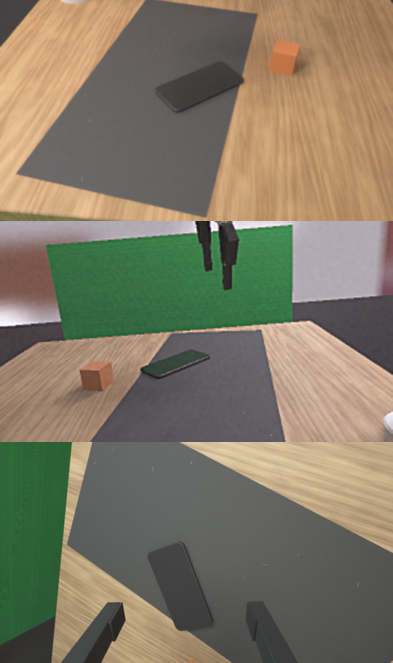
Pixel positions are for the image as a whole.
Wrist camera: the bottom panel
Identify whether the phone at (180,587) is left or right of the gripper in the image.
Compared with the jaws, the phone at (180,587) is off to the left.
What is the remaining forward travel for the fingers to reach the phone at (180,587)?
In the pointing direction, the distance still to close between the jaws and the phone at (180,587) is 7.8 in.
